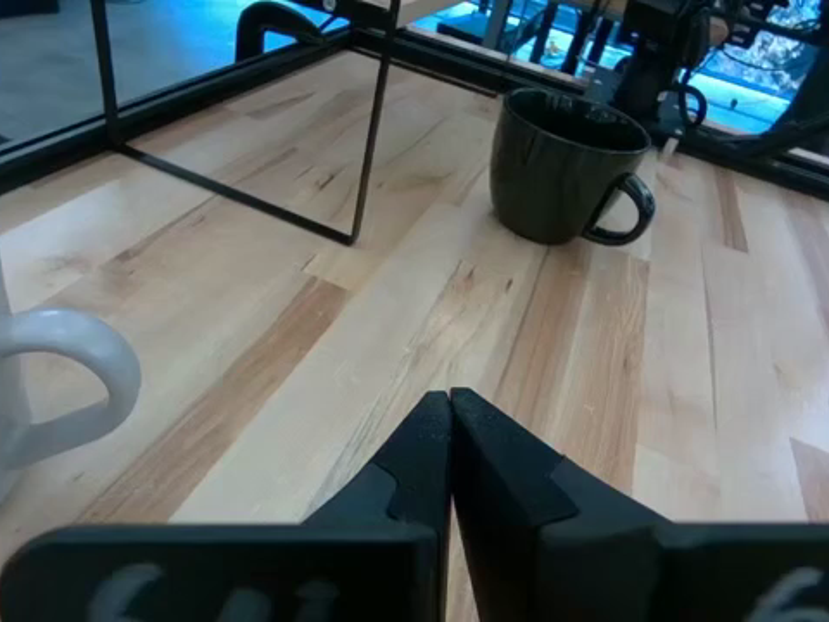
From the camera's view, to catch the black mug before it topples sideways into the handle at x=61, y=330, put the support on its right or left side? -> left
If crop_x is updated from the black mug's center x to the handle's center x, does the crop move toward the left or right? -> left
Would the black mug need a longer hook than the handle to pull it in to the camera? -> yes
